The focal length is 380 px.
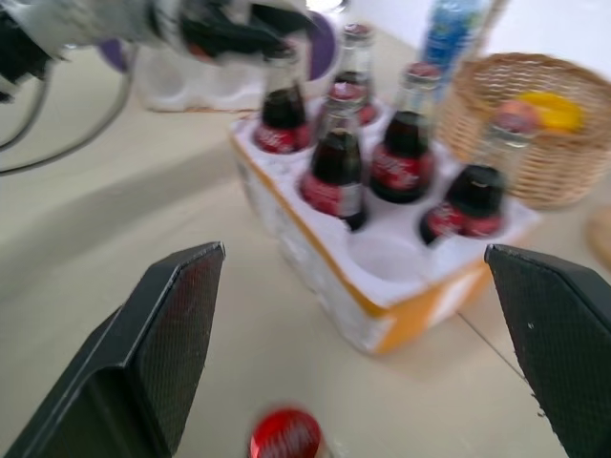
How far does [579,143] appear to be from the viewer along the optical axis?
0.397 m

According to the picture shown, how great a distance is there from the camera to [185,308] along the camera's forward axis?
74 mm

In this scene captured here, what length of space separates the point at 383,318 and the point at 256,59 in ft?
0.737

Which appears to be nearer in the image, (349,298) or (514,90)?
(349,298)

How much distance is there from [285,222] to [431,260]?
0.411 feet

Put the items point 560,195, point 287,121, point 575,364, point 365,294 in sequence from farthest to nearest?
1. point 560,195
2. point 287,121
3. point 365,294
4. point 575,364

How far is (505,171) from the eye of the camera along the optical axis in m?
0.267

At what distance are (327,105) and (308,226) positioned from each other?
0.093m

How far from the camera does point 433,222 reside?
300 mm

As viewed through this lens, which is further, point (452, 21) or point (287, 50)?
point (452, 21)

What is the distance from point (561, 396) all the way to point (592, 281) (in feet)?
0.074

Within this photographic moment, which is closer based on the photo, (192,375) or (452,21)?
(192,375)

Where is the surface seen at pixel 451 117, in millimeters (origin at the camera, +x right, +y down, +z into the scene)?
(188, -138, 469)

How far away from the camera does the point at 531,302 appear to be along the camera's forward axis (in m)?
0.081

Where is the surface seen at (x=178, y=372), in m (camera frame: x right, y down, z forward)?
(-0.023, 0.027, 0.070)

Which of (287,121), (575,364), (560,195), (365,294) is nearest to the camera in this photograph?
(575,364)

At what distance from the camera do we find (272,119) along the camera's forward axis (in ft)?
1.129

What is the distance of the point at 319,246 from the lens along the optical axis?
294 mm

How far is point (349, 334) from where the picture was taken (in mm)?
311

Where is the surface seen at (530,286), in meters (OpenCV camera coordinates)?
(0.050, 0.013, 0.081)

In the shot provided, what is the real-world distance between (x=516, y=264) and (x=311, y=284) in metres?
0.264

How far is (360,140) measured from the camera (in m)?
0.288

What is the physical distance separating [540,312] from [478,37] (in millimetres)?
527
